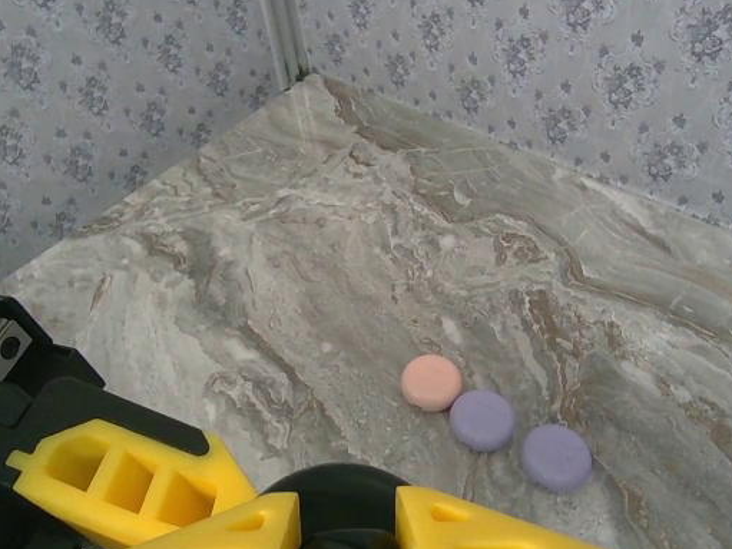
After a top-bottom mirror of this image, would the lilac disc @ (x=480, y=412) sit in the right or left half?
right
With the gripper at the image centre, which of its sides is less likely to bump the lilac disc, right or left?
left
